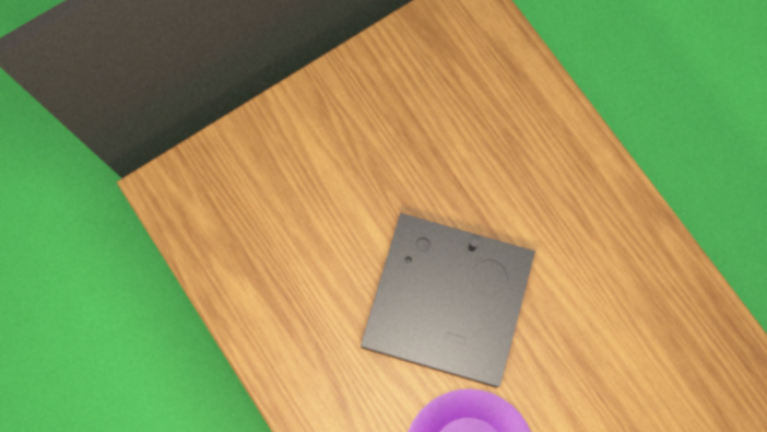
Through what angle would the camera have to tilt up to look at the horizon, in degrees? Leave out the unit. 75
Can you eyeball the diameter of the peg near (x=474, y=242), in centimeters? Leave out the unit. 1
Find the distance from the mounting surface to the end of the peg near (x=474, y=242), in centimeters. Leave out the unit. 4
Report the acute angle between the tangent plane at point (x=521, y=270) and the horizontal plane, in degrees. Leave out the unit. 0
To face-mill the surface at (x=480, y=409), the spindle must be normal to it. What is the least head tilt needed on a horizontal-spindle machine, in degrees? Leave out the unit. 73
